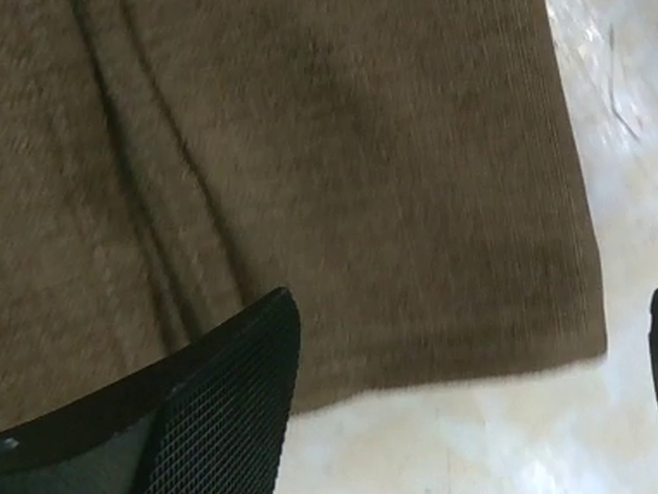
From where this photo was taken, how far away is point x=562, y=339, in centimetres?
The depth is 18.5 cm.
Q: distance between point x=71, y=11 and point x=562, y=339, in centimetres?
13.5 cm
How much farther from the viewer is point x=591, y=394 than point x=71, y=11, in centimetres?
I'd say 4.7 cm.
